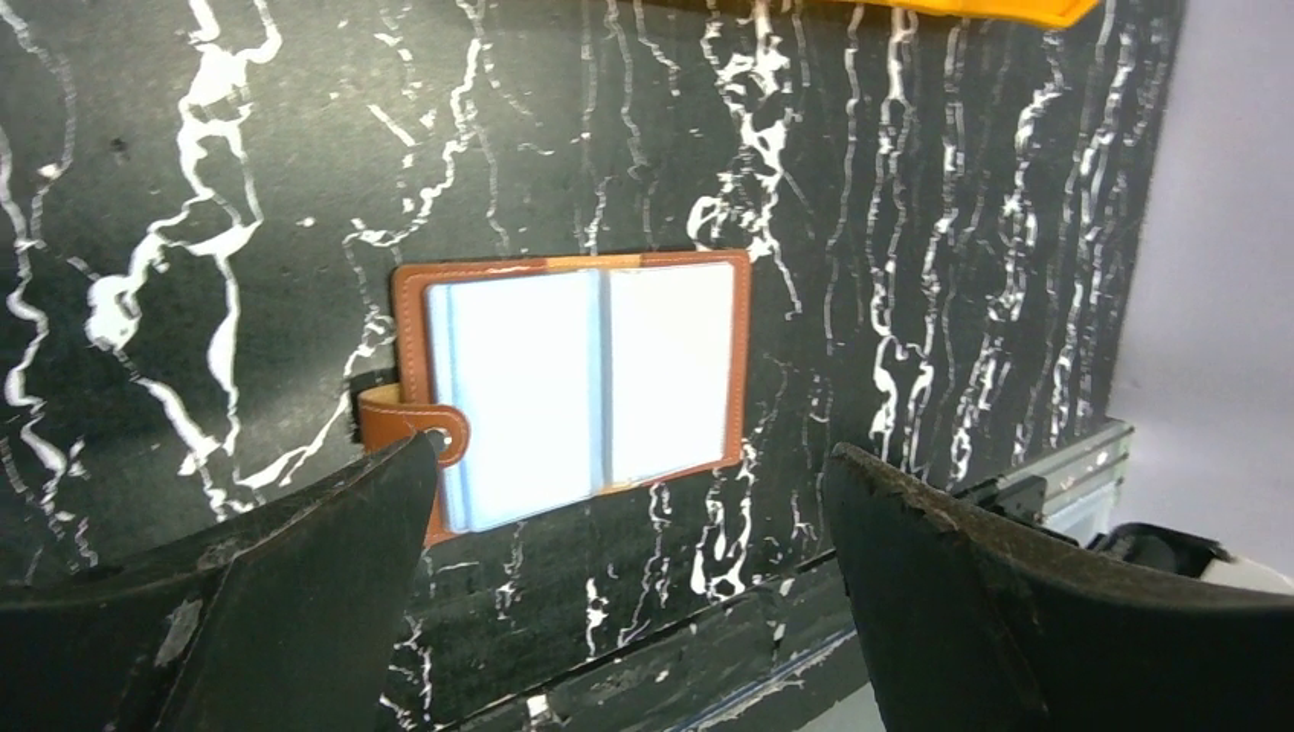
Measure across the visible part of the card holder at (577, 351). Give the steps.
Physical size ≈ 9.9 cm
Opposite edges: (570, 259), (584, 498)
Apparent size = sqrt((584 - 570)^2 + (498 - 259)^2) = 239 px
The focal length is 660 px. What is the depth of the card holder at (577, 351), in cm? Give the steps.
Distance from the camera = focal length * physical size / apparent size = 660 * 9.9 / 239 = 27.3 cm
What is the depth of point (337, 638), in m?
0.102
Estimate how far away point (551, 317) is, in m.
0.252
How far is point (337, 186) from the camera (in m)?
0.208
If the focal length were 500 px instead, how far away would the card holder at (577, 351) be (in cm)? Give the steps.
Distance from the camera = focal length * physical size / apparent size = 500 * 9.9 / 239 = 20.7 cm
